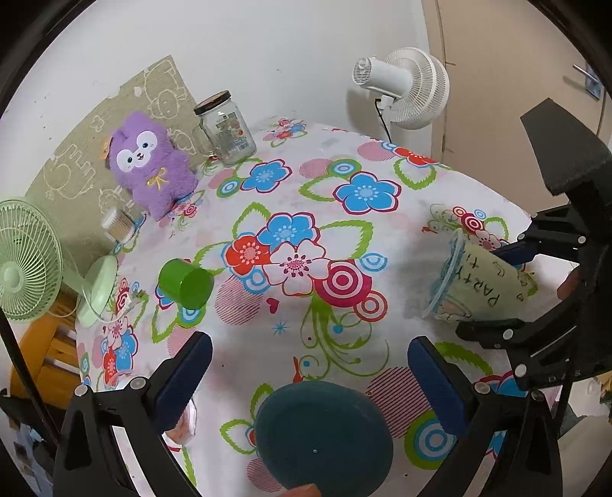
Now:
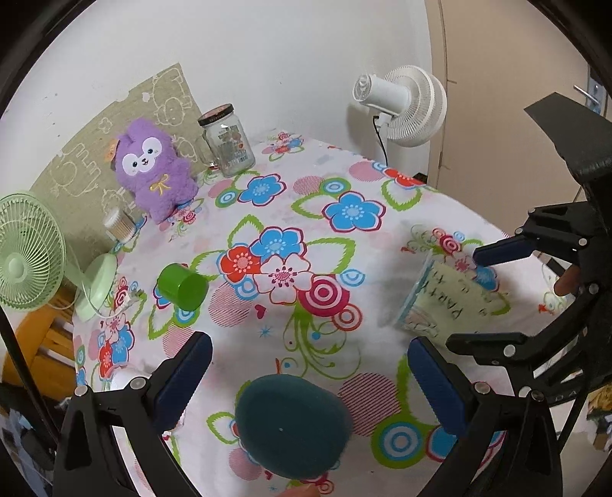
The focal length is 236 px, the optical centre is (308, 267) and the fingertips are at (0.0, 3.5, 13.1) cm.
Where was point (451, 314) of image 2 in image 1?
[488, 302]
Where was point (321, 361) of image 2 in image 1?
[345, 357]
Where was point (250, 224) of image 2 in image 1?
[255, 211]
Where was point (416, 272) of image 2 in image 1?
[442, 254]
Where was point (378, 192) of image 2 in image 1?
[390, 171]
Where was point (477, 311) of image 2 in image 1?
[514, 296]
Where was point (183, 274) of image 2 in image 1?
[185, 270]
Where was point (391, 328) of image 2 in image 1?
[420, 317]
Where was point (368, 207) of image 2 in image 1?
[382, 187]
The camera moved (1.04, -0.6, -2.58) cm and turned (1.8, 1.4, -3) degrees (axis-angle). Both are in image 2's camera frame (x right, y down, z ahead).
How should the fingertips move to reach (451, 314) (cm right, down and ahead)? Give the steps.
In image 1: (488, 302)
Lens distortion: too large to triangulate
Depth: about 15.2 cm
Right of the camera: about 10.9 cm
Down from the camera: about 3.6 cm
Offset = (right, down, depth) - fingertips = (10.9, 3.6, 15.2) - (0.0, 3.5, 13.1) = (10.9, 0.1, 2.1) cm
Between the fingers? no
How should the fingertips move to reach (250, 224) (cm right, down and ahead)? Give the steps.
In image 1: (255, 211)
Lens distortion: small
With the camera's turn undone = (255, 211) rotated by (-1.8, -1.4, 3) degrees = (252, 216)
Parallax in y = 216 - 224 = -8 px, too small to triangulate
Depth: about 34.3 cm
Right of the camera: about -8.8 cm
Down from the camera: about -6.5 cm
Offset = (right, down, depth) - fingertips = (-8.8, -6.5, 34.3) - (0.0, 3.5, 13.1) = (-8.8, -10.0, 21.2) cm
Between the fingers? no
